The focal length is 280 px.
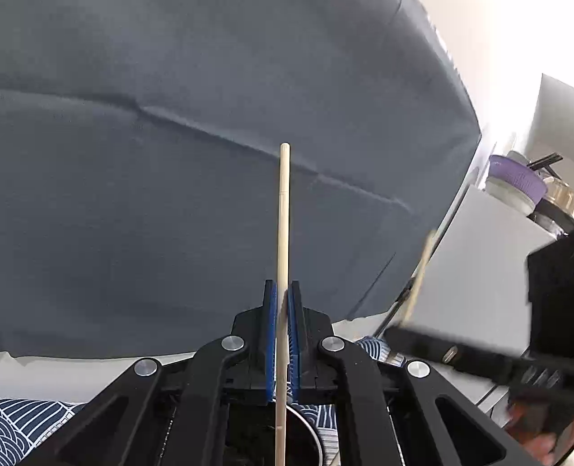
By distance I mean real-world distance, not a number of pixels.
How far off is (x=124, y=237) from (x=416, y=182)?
48.8 centimetres

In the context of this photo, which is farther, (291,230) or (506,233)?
(506,233)

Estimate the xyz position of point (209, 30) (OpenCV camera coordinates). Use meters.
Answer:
(-0.059, -0.156, 0.167)

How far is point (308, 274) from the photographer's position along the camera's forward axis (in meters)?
0.42

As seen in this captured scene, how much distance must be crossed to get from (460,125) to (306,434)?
0.64 m

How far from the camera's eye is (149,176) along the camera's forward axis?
8.10 inches

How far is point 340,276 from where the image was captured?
1.627 ft

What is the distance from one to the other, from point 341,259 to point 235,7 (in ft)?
1.29

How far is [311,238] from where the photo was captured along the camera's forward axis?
379mm

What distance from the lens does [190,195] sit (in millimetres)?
239

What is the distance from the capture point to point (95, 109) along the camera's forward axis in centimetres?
15.1

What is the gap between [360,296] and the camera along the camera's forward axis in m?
0.61

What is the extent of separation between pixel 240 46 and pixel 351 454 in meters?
0.25

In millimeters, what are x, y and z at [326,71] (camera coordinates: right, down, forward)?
(42, -165, 250)

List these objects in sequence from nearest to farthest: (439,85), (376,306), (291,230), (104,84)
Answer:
(104,84)
(291,230)
(439,85)
(376,306)

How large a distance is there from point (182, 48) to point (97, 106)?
0.08 meters

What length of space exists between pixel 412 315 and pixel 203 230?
805mm

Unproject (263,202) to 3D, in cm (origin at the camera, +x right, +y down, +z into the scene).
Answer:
(-2.5, -3.3, 29.4)

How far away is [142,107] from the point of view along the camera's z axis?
0.17 m

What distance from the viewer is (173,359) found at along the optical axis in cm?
35.3

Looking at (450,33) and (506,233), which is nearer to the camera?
(450,33)

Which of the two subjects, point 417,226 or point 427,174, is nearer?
point 427,174

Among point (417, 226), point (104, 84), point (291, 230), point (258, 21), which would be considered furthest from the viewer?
point (417, 226)
